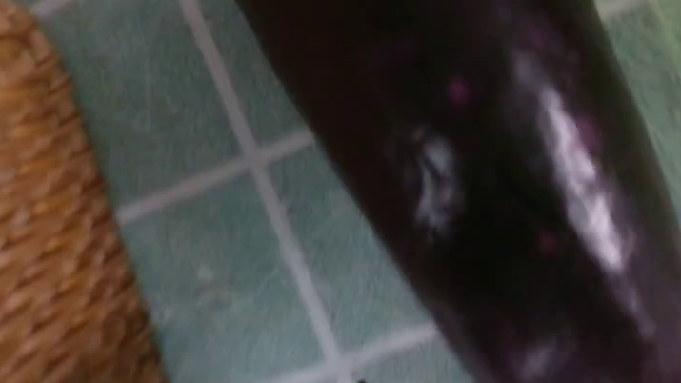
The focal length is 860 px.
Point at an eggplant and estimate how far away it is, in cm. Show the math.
Pixel: (485, 180)
Endpoints: (400, 270), (653, 153)
Size in pixels = √((653 − 400)² + (270 − 153)²) = 279 px
Real size ≈ 3.6 cm
Distance = focal length × real size / size in pixels = 860 × 3.6 / 279 = 11.1 cm
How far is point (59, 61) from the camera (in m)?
0.154
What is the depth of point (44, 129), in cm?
14.1
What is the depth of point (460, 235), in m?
0.113
